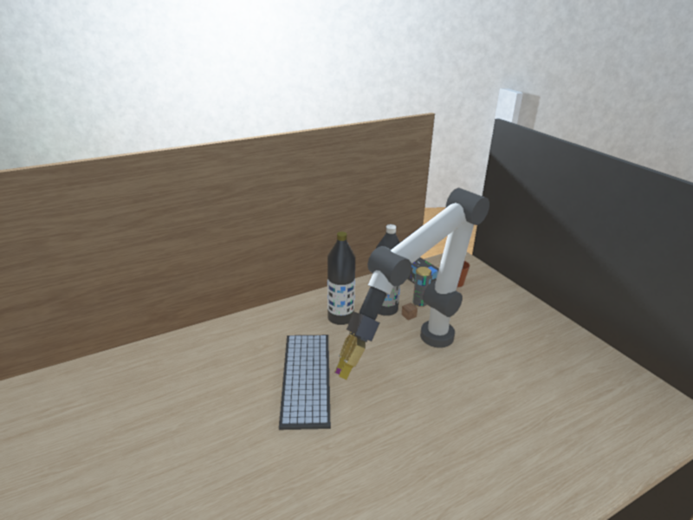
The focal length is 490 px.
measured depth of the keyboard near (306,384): 1.36 meters.
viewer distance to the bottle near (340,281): 1.52 meters.
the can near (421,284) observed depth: 1.65 meters.
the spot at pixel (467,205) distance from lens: 1.32 meters.
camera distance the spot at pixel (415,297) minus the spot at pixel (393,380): 0.29 meters.
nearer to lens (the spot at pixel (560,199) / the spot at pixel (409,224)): The spot at pixel (560,199).
